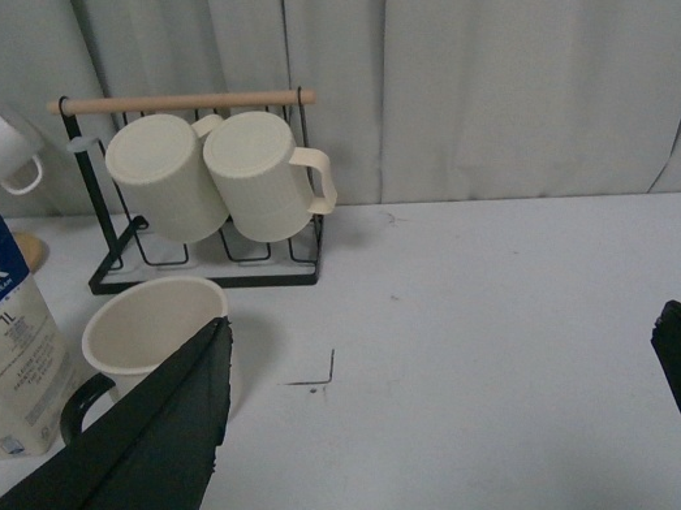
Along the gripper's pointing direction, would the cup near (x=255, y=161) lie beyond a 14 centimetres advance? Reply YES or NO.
YES
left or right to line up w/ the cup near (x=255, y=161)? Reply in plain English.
Relative to the gripper, the cup near (x=255, y=161) is on the left.
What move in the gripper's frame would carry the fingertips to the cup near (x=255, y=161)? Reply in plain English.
The fingertips will meet the cup near (x=255, y=161) after a gripper-frame move of 10.8 centimetres to the left, 10.8 centimetres down and 29.8 centimetres forward.
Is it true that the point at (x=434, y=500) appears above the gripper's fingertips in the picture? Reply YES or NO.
NO.
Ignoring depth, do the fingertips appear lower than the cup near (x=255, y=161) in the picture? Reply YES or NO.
YES.
